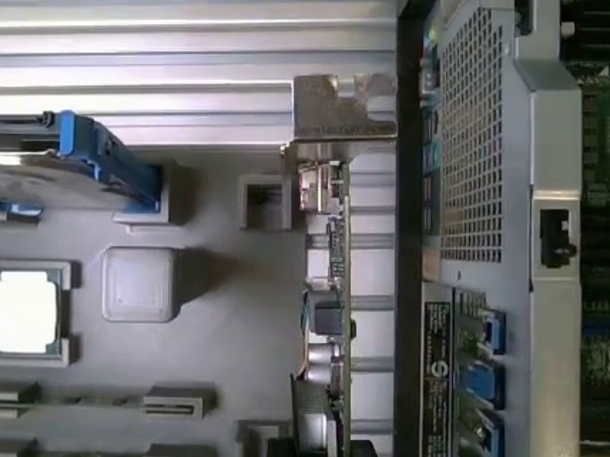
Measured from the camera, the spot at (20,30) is thirty-six centimetres away.
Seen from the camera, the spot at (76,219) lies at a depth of thirty-five centimetres.
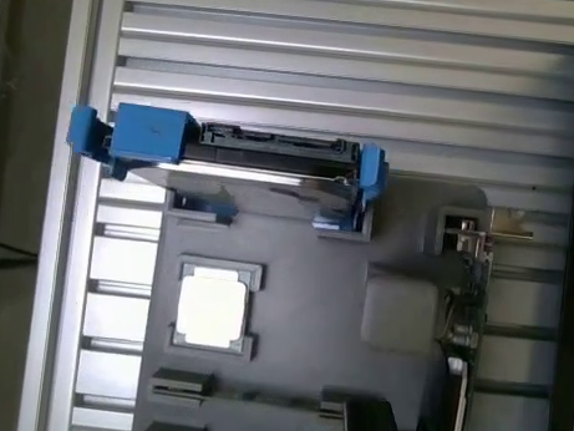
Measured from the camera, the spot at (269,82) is thirty-five centimetres away.
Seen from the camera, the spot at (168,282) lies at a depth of thirty-four centimetres.
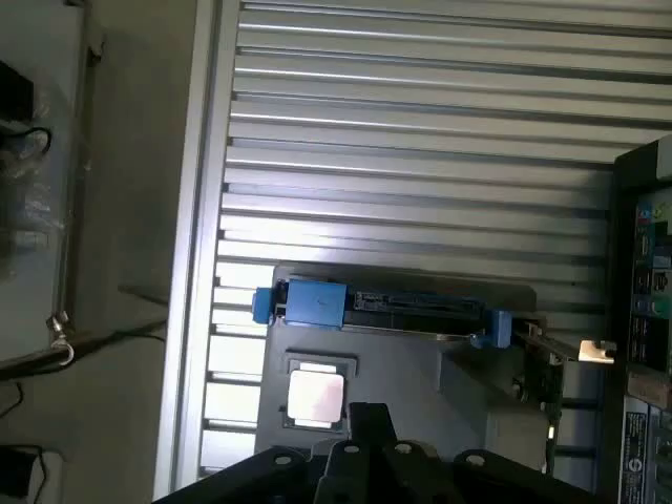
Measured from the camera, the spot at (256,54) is thirty-six centimetres away.
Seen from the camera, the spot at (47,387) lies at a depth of one hundred twenty-one centimetres.
